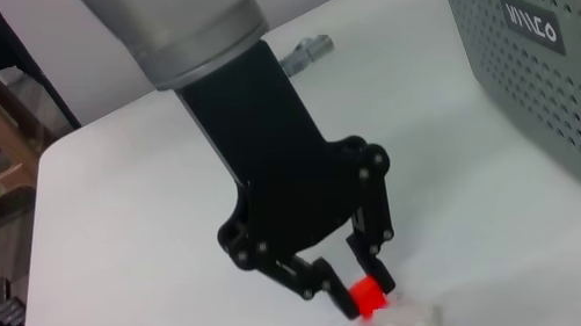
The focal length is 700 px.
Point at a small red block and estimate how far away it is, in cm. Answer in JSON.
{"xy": [368, 297], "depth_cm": 36.2}
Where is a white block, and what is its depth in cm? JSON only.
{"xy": [408, 323], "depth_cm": 35.3}
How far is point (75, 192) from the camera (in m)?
0.613
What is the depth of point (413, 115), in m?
0.508
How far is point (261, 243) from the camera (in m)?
0.305
